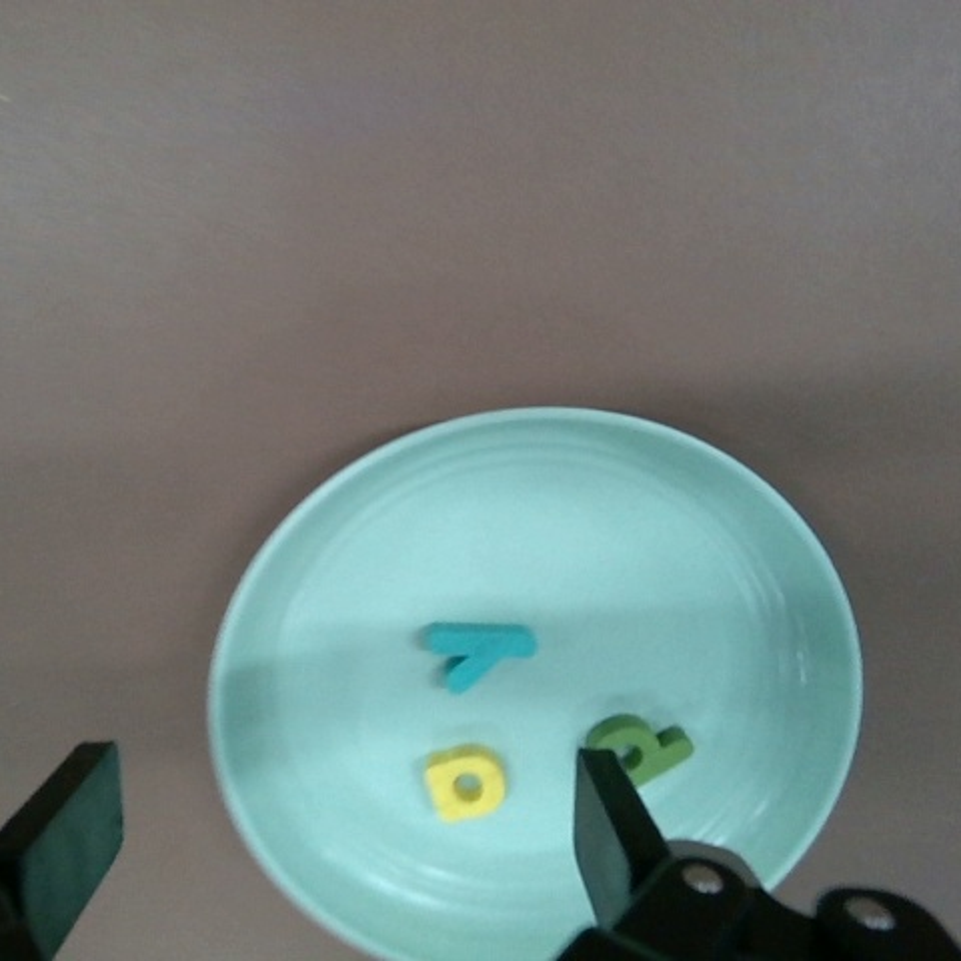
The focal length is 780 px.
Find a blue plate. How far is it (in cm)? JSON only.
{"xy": [677, 595], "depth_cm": 24.7}
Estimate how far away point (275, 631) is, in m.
0.245
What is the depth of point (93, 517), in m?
0.250
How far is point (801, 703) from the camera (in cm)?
24.5
